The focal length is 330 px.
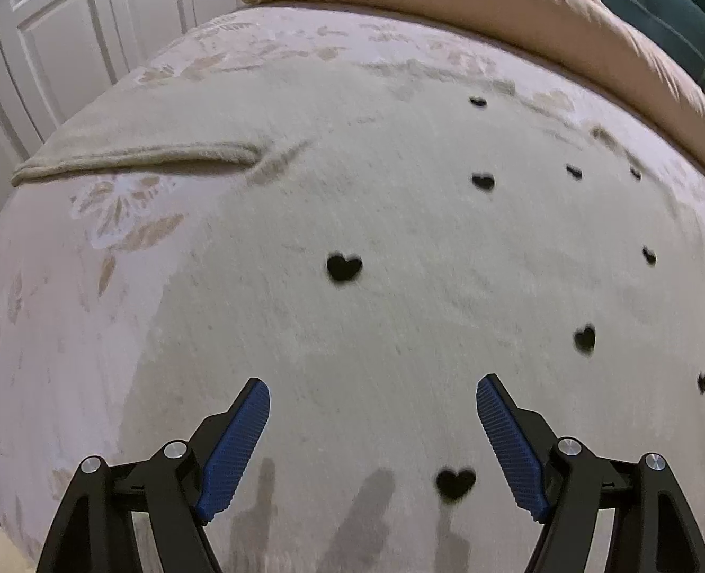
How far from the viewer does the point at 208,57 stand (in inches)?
12.71

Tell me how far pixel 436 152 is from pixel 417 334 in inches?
6.22

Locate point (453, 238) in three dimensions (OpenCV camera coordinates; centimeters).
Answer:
(6.6, -3.2, 20.4)

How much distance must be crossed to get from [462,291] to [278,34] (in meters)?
0.45

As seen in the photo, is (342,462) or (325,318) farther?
(325,318)

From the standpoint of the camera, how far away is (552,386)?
160mm

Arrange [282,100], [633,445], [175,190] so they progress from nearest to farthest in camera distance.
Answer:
[633,445]
[175,190]
[282,100]

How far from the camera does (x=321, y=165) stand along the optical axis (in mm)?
228

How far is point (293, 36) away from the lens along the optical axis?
1.178ft

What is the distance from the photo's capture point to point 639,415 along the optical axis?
14.7 centimetres

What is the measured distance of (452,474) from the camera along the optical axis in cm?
13.8

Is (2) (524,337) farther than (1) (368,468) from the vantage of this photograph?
Yes

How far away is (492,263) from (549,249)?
0.06m

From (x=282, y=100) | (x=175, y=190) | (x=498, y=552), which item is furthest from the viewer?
(x=282, y=100)

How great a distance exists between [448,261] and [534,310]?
64 mm

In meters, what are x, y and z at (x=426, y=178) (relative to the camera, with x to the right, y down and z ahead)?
(0.054, -0.081, 0.229)

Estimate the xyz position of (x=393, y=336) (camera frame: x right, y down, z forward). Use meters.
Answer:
(0.022, 0.027, 0.171)

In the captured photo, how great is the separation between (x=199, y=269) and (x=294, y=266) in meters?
0.06

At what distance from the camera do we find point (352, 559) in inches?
4.54

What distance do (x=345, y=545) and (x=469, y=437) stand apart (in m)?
0.08

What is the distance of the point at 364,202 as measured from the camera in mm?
213

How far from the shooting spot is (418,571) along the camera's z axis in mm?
112

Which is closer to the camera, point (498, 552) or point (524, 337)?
point (498, 552)
